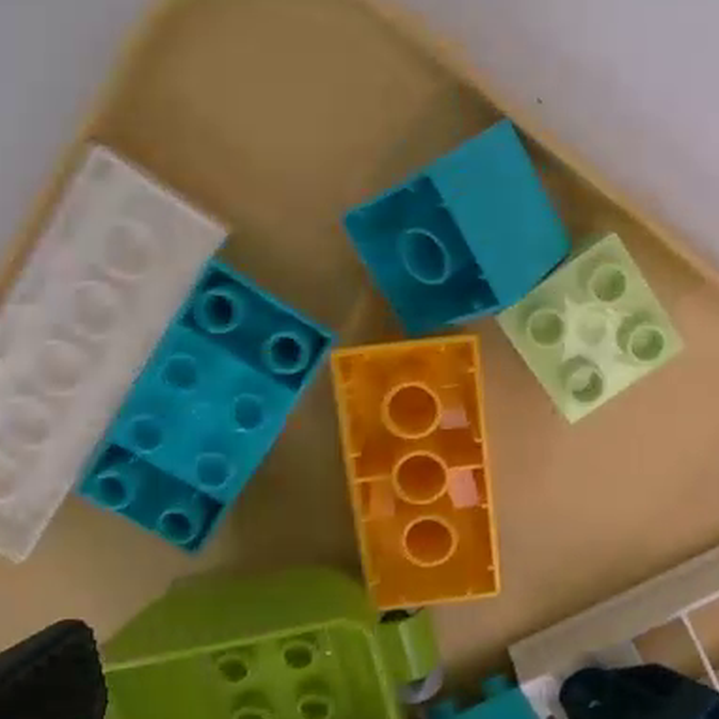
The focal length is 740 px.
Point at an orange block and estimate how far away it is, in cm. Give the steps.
Pixel: (416, 471)
Edges: (347, 481), (487, 466)
Apparent size = √((487 - 347)² + (481 - 466)²) = 141 px
Actual size ≈ 3.2 cm
Depth = focal length × actual size / apparent size = 740 × 3.2 / 141 = 16.8 cm
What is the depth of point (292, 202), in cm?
17.3
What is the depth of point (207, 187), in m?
0.171
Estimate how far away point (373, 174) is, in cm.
17.2
